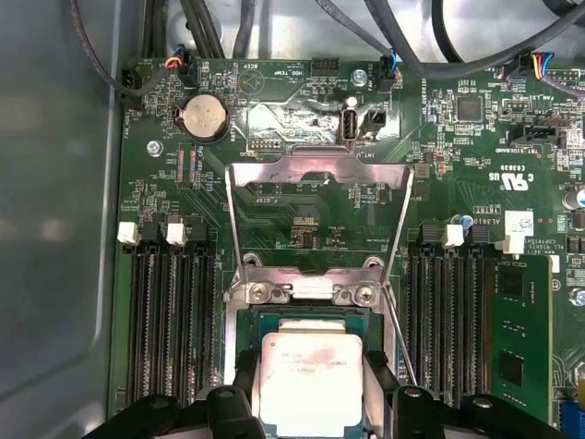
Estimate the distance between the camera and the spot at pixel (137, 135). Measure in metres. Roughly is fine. About 0.17 meters from the camera.
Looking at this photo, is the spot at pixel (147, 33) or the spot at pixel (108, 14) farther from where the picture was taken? The spot at pixel (147, 33) sits farther back.
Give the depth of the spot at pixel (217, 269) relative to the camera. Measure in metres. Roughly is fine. Looks like 0.17 meters.
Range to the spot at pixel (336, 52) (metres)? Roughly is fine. Its depth is about 0.19 meters.
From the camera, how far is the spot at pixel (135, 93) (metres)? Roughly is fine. 0.16 meters or so.
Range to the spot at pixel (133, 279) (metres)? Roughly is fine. 0.16 meters or so.
